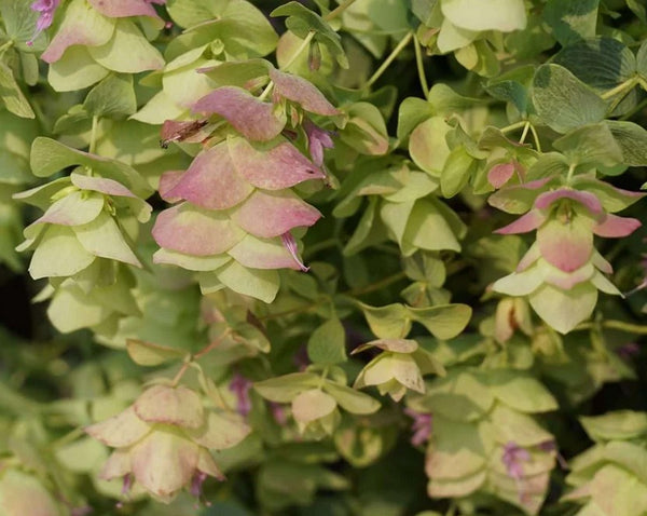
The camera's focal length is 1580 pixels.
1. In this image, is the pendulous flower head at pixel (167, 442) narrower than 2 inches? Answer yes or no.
yes
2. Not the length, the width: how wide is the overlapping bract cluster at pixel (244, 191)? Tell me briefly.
I'd put it at 1.3 inches.
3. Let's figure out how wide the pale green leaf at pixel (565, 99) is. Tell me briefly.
0.6 inches
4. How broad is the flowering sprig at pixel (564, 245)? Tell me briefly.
Probably around 1.2 inches.
